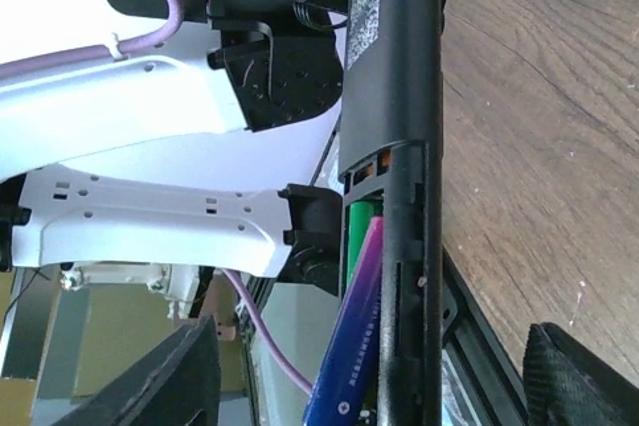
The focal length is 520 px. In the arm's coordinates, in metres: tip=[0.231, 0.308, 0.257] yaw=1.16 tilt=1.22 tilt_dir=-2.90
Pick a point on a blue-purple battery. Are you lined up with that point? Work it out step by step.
Blue-purple battery: pixel (351, 359)
Going straight down, the gripper lands at: (392, 352)
Gap right in the image: about -0.006 m
Gap up in the image: about -0.001 m
Image right, in the arm's axes = (cos(yaw), sin(yaw)) = (cos(1.16), sin(1.16)) = (0.399, 0.917)
Image up, in the arm's axes = (-sin(yaw), cos(yaw)) = (-0.917, 0.399)
Move = gap right * image right + gap up * image up = -0.006 * (0.399, 0.917) + (-0.001) * (-0.917, 0.399) = (-0.001, -0.006) m
Goal = tip + move = (0.231, 0.308) + (-0.001, -0.006) = (0.230, 0.302) m
Distance to move = sqrt((-0.001)^2 + (-0.006)^2) = 0.006 m
Lined up (within 0.02 m)? 0.006 < 0.02, so yes
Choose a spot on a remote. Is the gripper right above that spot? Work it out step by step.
Remote: pixel (408, 48)
Going straight down, the gripper lands at: (392, 352)
Gap right in the image: about 0.011 m
Gap up in the image: about 0.059 m
Image right, in the arm's axes = (cos(yaw), sin(yaw)) = (cos(1.16), sin(1.16)) = (0.399, 0.917)
Image up, in the arm's axes = (-sin(yaw), cos(yaw)) = (-0.917, 0.399)
Move = gap right * image right + gap up * image up = 0.011 * (0.399, 0.917) + 0.059 * (-0.917, 0.399) = (-0.050, 0.034) m
Goal = tip + move = (0.231, 0.308) + (-0.050, 0.034) = (0.181, 0.342) m
Distance to move = sqrt((-0.050)^2 + 0.034^2) = 0.060 m
Lined up (within 0.02 m)? 0.060 >= 0.02, so no
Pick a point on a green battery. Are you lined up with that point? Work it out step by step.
Green battery: pixel (360, 233)
Going straight down, the gripper lands at: (392, 352)
Gap right in the image: about -0.012 m
Gap up in the image: about 0.026 m
Image right, in the arm's axes = (cos(yaw), sin(yaw)) = (cos(1.16), sin(1.16)) = (0.399, 0.917)
Image up, in the arm's axes = (-sin(yaw), cos(yaw)) = (-0.917, 0.399)
Move = gap right * image right + gap up * image up = -0.012 * (0.399, 0.917) + 0.026 * (-0.917, 0.399) = (-0.029, -0.001) m
Goal = tip + move = (0.231, 0.308) + (-0.029, -0.001) = (0.202, 0.307) m
Distance to move = sqrt((-0.029)^2 + (-0.001)^2) = 0.029 m
Lined up (within 0.02 m)? 0.029 >= 0.02, so no
